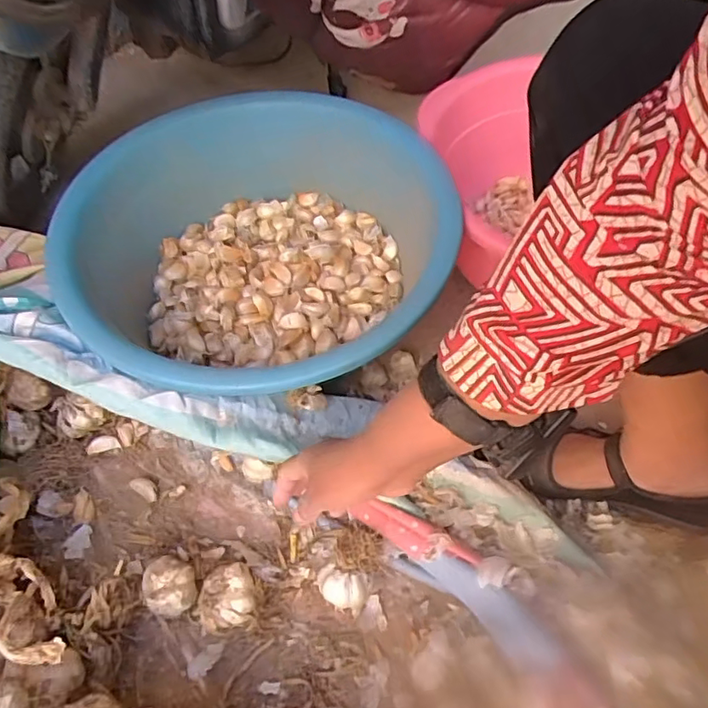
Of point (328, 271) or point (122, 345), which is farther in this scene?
point (328, 271)

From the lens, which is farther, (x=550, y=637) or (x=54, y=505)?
(x=54, y=505)

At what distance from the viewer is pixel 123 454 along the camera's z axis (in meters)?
0.619

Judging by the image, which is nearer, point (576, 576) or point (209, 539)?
point (576, 576)

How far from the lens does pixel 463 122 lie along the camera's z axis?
770mm

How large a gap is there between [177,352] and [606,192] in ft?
1.629

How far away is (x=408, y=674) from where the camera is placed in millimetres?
501

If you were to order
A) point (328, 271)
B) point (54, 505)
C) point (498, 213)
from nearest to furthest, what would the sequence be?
point (54, 505), point (328, 271), point (498, 213)

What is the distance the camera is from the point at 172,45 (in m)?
0.839

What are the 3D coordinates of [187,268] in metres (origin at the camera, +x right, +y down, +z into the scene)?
(-0.215, -0.111, 0.714)

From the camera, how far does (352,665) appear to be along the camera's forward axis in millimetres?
510

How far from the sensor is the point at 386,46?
2.482ft

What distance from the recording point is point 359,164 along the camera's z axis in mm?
757

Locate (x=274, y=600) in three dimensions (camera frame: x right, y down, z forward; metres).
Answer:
(-0.078, 0.242, 0.541)

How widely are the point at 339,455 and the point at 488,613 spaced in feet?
0.712

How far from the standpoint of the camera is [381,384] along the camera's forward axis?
679mm

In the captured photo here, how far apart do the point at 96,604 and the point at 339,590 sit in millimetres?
215

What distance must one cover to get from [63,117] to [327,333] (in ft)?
1.437

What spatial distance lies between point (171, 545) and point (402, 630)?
244 millimetres

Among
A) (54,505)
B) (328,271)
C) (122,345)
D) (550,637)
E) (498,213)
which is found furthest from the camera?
(498,213)

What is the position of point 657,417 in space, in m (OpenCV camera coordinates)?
(0.294, 0.062, 0.535)

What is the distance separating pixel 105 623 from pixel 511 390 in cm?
41.2

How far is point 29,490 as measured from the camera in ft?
1.819
